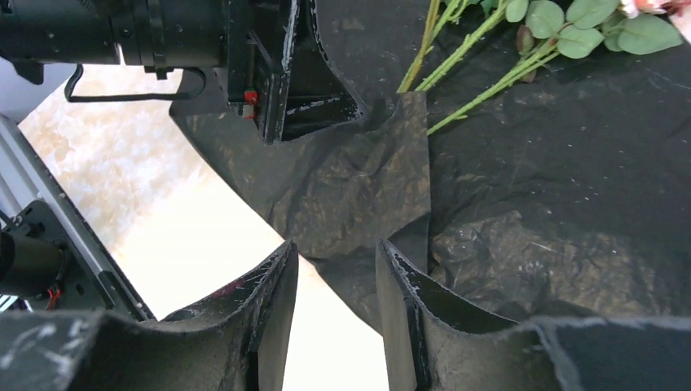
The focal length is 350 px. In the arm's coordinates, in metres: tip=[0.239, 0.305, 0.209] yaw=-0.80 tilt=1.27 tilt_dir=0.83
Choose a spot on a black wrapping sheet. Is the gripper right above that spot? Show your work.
Black wrapping sheet: pixel (552, 179)
Where the gripper would land: (381, 299)
Error right in the image: about 0.164 m
Error up in the image: about 0.101 m
Image right, in the arm's axes = (cos(yaw), sin(yaw)) = (cos(-0.80), sin(-0.80)) = (0.697, -0.717)
Image up, in the arm's axes = (-sin(yaw), cos(yaw)) = (0.717, 0.697)
Move = error right * image right + error up * image up = 0.164 * (0.697, -0.717) + 0.101 * (0.717, 0.697) = (0.187, -0.047) m
New position = tip + move = (0.239, 0.305) + (0.187, -0.047) = (0.426, 0.258) m
Distance to move = sqrt(0.187^2 + (-0.047)^2) = 0.193 m
Lined up (within 0.02 m)? 0.193 >= 0.02, so no
